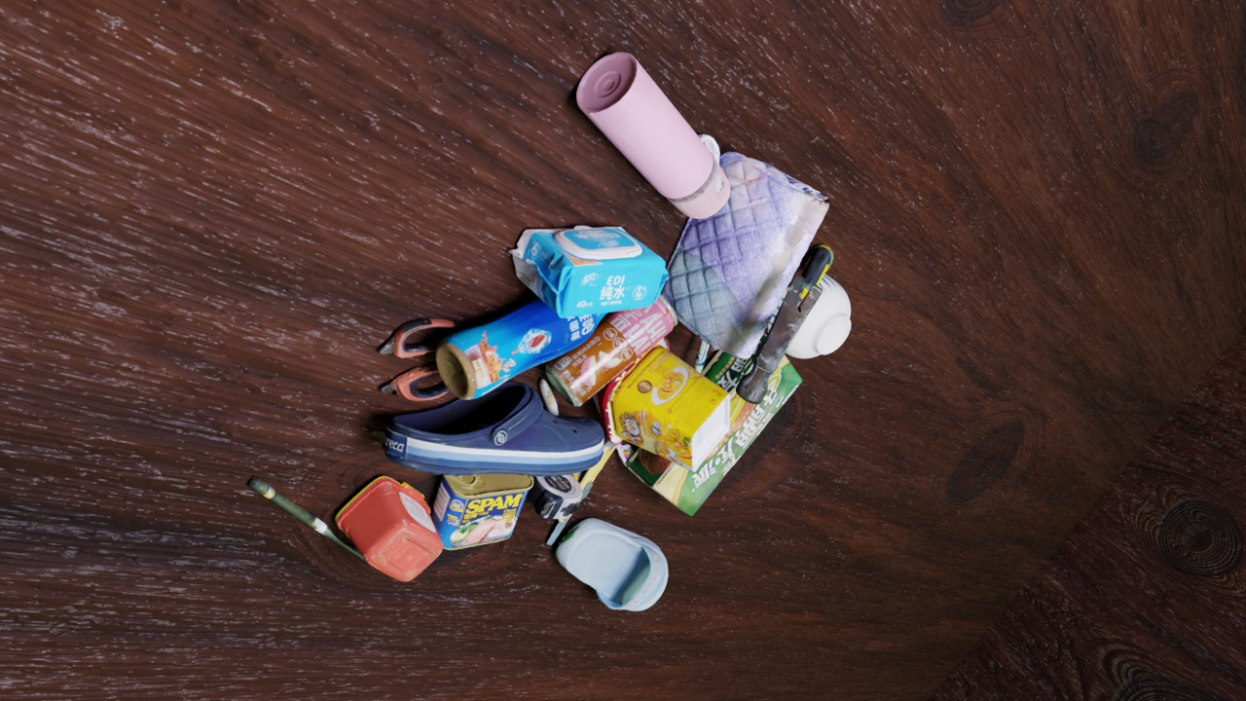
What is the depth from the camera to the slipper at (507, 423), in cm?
92.3
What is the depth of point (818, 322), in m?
1.133
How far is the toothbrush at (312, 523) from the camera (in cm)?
90.8
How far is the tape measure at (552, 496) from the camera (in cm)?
105.3
